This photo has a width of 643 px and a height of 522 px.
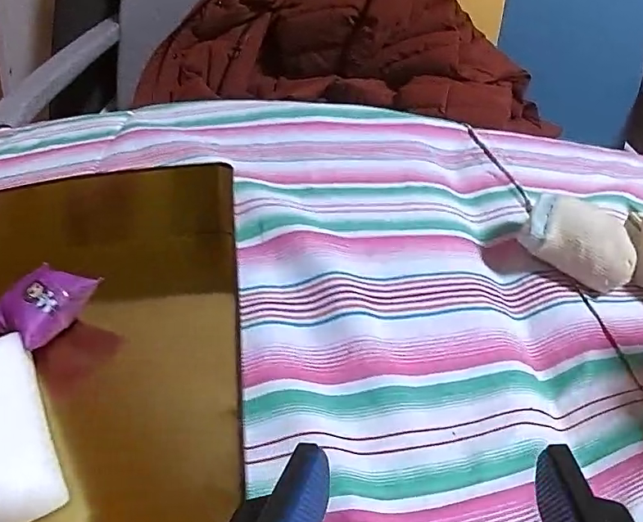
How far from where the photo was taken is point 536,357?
26.1cm

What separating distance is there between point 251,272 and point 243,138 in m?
0.177

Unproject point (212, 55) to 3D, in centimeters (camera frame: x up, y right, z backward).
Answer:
(36.6, -20.7, -83.6)

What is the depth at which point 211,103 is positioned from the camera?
0.479 metres

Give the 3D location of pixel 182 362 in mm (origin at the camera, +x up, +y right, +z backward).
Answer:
(-49, -72, -244)

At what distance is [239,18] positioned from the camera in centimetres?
82.0

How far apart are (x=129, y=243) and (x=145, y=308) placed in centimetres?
6.3

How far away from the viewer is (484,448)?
20.5cm

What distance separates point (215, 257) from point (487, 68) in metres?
0.640

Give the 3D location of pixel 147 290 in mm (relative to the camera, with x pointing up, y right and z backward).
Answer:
(-15, -103, -283)

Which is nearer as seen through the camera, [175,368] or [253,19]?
[175,368]

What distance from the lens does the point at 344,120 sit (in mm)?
461

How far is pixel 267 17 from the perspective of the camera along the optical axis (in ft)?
2.724

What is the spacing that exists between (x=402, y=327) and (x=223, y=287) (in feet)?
0.343

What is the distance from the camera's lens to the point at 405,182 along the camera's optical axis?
0.384 m

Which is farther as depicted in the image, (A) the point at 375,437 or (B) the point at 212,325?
(B) the point at 212,325

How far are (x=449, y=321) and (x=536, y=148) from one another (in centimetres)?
28.8

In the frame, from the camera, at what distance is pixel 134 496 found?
18.8 cm

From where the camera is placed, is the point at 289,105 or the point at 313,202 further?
the point at 289,105

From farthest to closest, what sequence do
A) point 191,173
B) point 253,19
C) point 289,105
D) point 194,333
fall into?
point 253,19 > point 289,105 > point 191,173 > point 194,333

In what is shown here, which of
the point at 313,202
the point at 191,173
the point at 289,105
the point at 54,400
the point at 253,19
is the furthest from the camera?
the point at 253,19

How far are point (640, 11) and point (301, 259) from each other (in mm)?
1058

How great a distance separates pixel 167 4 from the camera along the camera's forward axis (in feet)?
2.820
